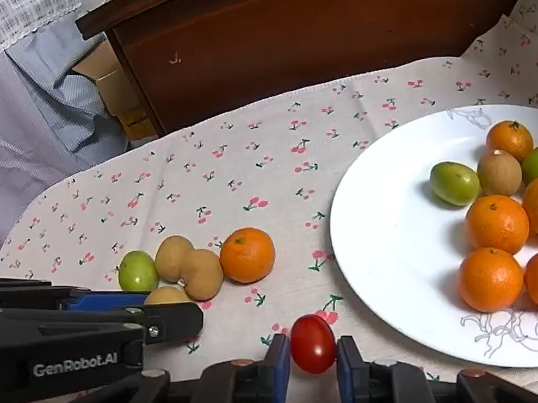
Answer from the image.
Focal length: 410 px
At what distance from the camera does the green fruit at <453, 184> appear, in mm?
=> 214
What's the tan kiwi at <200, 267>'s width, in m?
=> 0.025
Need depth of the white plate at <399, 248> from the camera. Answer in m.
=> 0.214
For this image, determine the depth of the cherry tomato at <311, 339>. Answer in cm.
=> 14.8
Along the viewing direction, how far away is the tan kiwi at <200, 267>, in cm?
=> 22.5
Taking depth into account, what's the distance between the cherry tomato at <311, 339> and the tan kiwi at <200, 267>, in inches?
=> 4.0
